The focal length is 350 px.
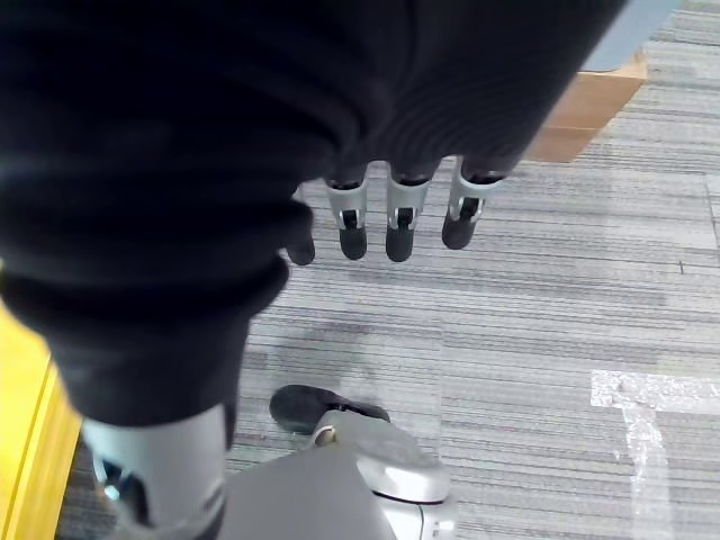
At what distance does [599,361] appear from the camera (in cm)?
50.6

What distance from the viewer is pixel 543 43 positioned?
6.4 centimetres

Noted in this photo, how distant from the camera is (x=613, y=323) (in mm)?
520

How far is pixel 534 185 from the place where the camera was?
58.7 centimetres

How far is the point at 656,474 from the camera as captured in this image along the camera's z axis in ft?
1.51

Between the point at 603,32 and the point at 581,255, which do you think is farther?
the point at 581,255

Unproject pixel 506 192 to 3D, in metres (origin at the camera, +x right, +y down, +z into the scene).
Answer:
(0.269, -0.153, 0.583)

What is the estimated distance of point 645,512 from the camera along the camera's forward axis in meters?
0.45

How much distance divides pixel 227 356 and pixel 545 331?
1.837ft

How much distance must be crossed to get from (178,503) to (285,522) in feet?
0.27

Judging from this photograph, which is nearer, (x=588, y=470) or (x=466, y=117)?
(x=466, y=117)

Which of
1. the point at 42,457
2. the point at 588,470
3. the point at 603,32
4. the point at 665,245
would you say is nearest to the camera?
the point at 603,32

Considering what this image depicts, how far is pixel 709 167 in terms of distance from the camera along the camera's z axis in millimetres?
568

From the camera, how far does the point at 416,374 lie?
511mm

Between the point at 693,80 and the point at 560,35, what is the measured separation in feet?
2.73

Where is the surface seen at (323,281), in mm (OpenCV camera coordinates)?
(-30, -7, 552)

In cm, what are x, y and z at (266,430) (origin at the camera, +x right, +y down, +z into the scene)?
(-10.9, 20.6, 50.5)

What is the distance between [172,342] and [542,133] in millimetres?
626

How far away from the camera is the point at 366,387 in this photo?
510mm

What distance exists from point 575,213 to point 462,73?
0.62 m

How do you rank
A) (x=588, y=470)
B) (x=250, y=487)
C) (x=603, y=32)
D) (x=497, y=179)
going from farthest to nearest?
(x=588, y=470)
(x=250, y=487)
(x=497, y=179)
(x=603, y=32)

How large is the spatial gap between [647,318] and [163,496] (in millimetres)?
655

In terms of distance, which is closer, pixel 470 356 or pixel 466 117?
pixel 466 117
